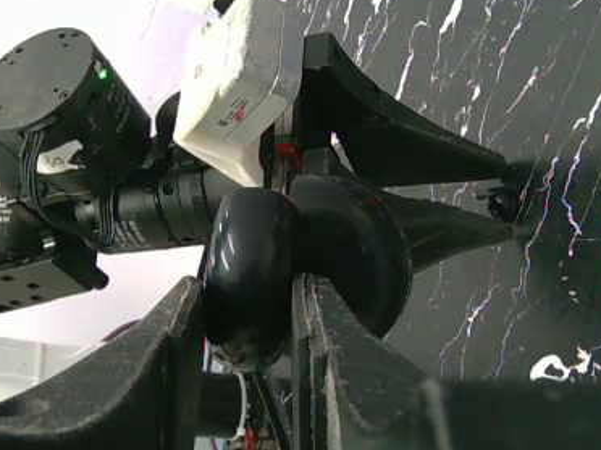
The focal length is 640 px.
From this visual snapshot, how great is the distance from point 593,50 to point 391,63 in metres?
0.197

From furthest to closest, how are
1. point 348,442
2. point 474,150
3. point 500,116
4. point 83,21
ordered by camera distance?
point 83,21 → point 500,116 → point 474,150 → point 348,442

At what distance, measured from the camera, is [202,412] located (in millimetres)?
578

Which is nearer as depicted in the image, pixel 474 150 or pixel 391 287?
pixel 391 287

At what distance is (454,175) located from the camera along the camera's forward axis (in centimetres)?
32.3

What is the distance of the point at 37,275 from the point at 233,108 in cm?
16.2

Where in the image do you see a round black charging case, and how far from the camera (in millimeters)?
(254, 262), 137 millimeters

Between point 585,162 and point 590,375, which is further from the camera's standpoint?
point 585,162

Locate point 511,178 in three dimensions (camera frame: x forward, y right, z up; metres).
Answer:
(0.322, 0.106, 0.024)

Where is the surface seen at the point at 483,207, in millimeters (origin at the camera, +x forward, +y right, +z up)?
(338, 97, 9)

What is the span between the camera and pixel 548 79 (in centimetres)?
30.8

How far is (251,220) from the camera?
0.141 metres

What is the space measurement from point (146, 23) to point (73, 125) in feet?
1.757

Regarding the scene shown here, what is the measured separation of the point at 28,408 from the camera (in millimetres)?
71

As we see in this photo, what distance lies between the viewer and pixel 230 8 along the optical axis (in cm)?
21.9

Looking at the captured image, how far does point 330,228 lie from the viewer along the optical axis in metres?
0.156

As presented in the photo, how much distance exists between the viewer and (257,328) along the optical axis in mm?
141

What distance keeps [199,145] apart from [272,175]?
0.130 ft
